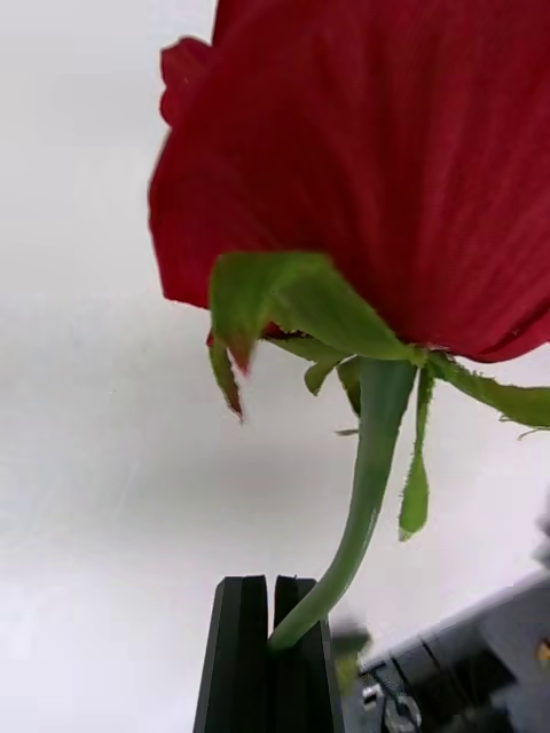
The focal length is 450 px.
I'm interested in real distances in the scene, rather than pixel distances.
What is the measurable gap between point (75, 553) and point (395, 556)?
0.254 meters

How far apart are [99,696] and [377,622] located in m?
0.235

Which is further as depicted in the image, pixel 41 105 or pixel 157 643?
pixel 157 643

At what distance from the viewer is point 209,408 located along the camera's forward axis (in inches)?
10.15

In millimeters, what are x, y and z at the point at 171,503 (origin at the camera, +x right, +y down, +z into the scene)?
(-61, 83, 271)

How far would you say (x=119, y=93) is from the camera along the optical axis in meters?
0.187

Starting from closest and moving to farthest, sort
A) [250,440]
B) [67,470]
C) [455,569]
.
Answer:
[67,470] < [250,440] < [455,569]

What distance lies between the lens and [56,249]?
0.199 m

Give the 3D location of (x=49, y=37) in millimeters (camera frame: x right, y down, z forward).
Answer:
(-86, -128, 172)

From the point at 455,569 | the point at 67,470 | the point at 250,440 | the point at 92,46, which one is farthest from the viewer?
the point at 455,569

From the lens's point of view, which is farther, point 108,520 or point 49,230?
point 108,520

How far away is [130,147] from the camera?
0.643 feet

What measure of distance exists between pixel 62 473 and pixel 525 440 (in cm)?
36.6

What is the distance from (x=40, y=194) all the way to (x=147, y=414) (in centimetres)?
11.7

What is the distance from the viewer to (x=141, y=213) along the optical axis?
20.7 cm

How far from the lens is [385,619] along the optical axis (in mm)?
406

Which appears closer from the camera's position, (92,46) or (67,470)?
(92,46)

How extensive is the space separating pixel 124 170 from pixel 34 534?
19.6 cm

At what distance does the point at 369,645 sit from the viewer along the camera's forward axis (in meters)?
0.413

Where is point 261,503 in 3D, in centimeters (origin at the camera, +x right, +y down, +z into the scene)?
(-0.7, 9.1, 29.9)

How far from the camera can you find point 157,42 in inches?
7.33

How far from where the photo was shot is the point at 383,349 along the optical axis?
0.070 meters

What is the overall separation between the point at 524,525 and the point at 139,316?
1.395ft
